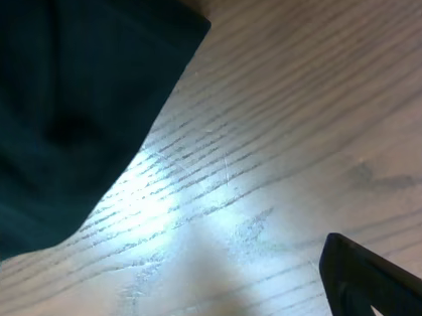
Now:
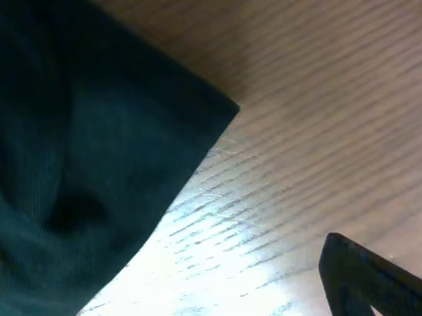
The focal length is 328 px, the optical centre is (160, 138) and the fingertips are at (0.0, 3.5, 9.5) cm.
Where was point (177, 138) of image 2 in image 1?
[157, 58]
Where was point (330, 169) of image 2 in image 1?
[301, 81]
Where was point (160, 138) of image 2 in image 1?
[141, 56]
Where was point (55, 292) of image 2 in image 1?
[61, 199]
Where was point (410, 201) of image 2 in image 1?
[376, 108]
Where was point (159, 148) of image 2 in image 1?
[141, 69]
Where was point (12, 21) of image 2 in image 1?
out of view
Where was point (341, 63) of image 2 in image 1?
out of view
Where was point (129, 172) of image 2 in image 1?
[115, 92]
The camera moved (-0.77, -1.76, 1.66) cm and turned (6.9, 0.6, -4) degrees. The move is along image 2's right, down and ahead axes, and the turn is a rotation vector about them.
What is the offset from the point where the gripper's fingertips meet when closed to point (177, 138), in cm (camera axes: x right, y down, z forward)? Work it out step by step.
Same point in image 1: (157, 58)
Lens distortion: small
With the camera's turn undone = (157, 58) rotated by (-6.9, -0.6, 4) degrees = (158, 99)
Parallax in y = 99 − 138 = -39 px
Pixels from centre = 99 − 138 = -39 px
Depth = (focal length × move down − pixels from centre × move ahead) ÷ parallax = (328 × (-1.76) − (-39) × 1.66) ÷ (-39) = (-577.28 − (-64.74)) ÷ (-39) = -512.54 ÷ (-39) = 13.1 cm
Right of the camera = (x − centre x) × depth ÷ focal length = (177 − 160) × 13.1 ÷ 328 = 0.7 cm
Down from the camera = (y − centre y) × depth ÷ focal length = (138 − 138) × 13.1 ÷ 328 = 0.0 cm
From the fingertips = (right, down, depth) − fingertips = (0.7, 0.0, 13.1) − (0.0, 3.5, 9.5) = (0.7, -3.5, 3.6) cm
Is that point where the fingertips would close? no
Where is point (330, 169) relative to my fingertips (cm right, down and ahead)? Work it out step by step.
Same point in image 1: (301, 81)
Lens distortion: small
With the camera's turn undone = (301, 81) rotated by (-6.9, -0.6, 4) degrees = (298, 131)
Parallax in y = 131 − 169 = -38 px
Pixels from centre = 131 − 138 = -7 px
Depth = (focal length × move down − pixels from centre × move ahead) ÷ parallax = (328 × (-1.76) − (-7) × 1.66) ÷ (-38) = (-577.28 − (-11.62)) ÷ (-38) = -565.66 ÷ (-38) = 14.9 cm
Right of the camera = (x − centre x) × depth ÷ focal length = (330 − 160) × 14.9 ÷ 328 = 7.7 cm
Down from the camera = (y − centre y) × depth ÷ focal length = (169 − 138) × 14.9 ÷ 328 = 1.4 cm
From the fingertips = (right, down, depth) − fingertips = (7.7, 1.4, 14.9) − (0.0, 3.5, 9.5) = (7.7, -2.1, 5.4) cm
Is that point where the fingertips would close? no
